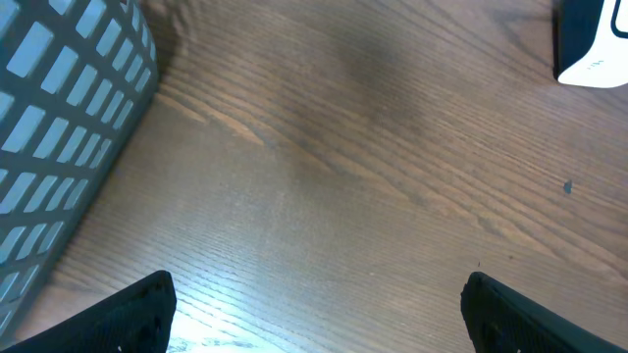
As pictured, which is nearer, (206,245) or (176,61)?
(206,245)

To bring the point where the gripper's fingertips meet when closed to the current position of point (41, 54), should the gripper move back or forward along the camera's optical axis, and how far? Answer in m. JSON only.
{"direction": "forward", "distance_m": 0.066}

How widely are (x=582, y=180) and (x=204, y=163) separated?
42.3cm

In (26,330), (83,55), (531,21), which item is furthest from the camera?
(531,21)

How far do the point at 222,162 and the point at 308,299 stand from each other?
0.529 feet

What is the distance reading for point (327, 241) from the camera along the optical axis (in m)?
0.323

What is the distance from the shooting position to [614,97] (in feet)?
1.261

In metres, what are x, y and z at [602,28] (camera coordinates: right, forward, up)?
(0.287, 0.316, 0.149)

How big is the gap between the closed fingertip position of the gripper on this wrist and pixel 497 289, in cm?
4.9

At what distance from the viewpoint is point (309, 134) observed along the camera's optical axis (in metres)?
0.335

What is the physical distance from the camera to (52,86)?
0.592 ft

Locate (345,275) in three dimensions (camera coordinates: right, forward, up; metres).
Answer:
(0.029, 0.320, -0.098)

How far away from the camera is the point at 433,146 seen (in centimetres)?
35.0

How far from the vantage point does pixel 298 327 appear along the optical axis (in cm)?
30.8

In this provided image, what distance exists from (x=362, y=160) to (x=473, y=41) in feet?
0.657

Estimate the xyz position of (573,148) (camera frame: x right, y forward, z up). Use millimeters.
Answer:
(301, 369, 34)

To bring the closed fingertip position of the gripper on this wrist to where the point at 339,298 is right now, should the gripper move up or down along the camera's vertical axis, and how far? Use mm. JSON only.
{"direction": "down", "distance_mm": 87}

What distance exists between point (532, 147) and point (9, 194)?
46.8 cm

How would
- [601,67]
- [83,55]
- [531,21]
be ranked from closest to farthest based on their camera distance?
1. [83,55]
2. [601,67]
3. [531,21]

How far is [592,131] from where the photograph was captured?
375 millimetres

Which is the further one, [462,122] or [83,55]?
[462,122]

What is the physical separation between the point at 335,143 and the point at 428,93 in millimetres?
123

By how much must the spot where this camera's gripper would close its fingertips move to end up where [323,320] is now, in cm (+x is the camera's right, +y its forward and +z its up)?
(0.8, 21.6, -10.7)

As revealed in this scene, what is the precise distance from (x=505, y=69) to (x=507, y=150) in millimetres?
99

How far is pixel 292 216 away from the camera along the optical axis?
0.322m

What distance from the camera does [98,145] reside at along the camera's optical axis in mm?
263
